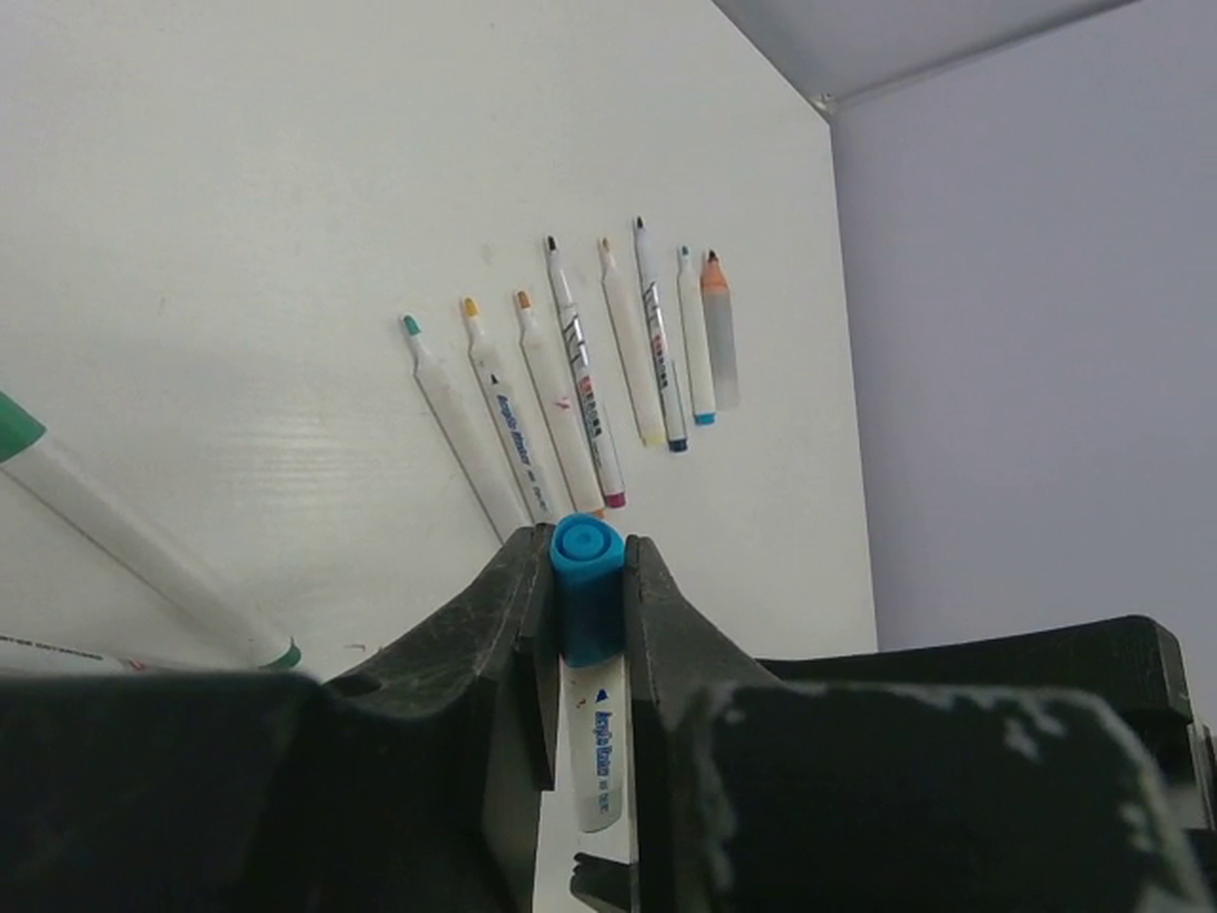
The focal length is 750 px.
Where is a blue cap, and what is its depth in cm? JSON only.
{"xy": [584, 550], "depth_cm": 13.3}
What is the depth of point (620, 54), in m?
0.425
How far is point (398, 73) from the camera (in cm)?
28.7
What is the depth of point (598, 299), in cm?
38.5
